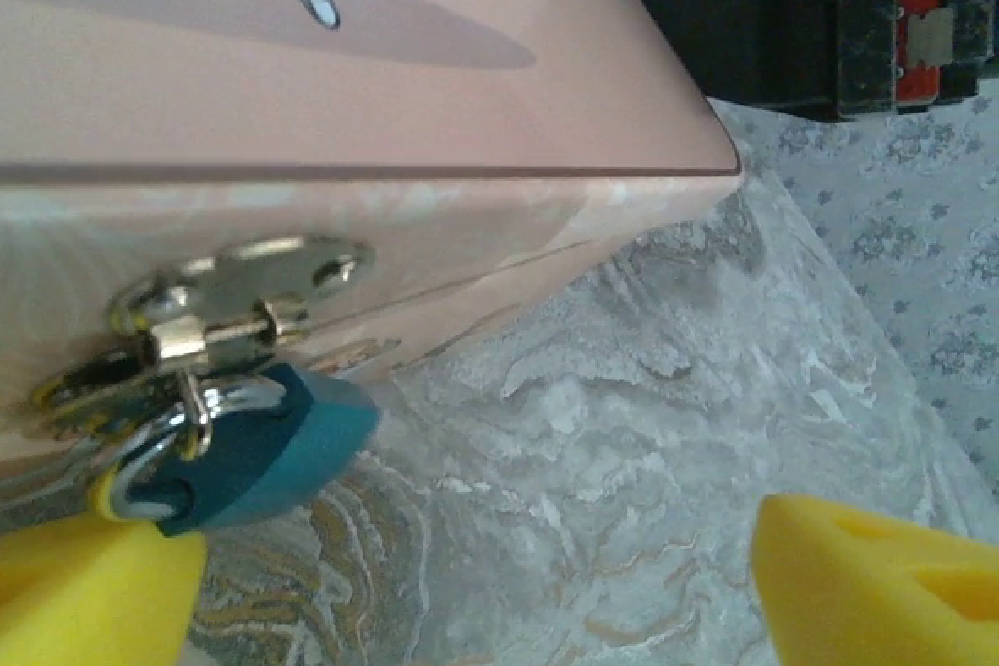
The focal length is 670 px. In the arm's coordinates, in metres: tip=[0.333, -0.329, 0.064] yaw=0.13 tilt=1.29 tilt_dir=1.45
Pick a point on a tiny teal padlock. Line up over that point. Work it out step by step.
Tiny teal padlock: pixel (264, 443)
Spot straight below the gripper: (306, 610)
Offset right in the image ≈ -0.034 m
Offset up in the image ≈ 0.000 m
Image right, in the arm's axes = (cos(yaw), sin(yaw)) = (cos(0.13), sin(0.13)) = (0.992, 0.130)
Image up, in the arm's axes = (-sin(yaw), cos(yaw)) = (-0.130, 0.992)
Move = offset right × image right + offset up × image up = -0.034 × (0.992, 0.130) + 0.000 × (-0.130, 0.992) = (-0.034, -0.004) m
New position = tip + move = (0.333, -0.329) + (-0.034, -0.004) = (0.299, -0.333) m
Length of the move = √((-0.034)² + (-0.004)²) = 0.034 m
Lined up before moving (within 0.02 m)? 0.034 ≥ 0.02, so no
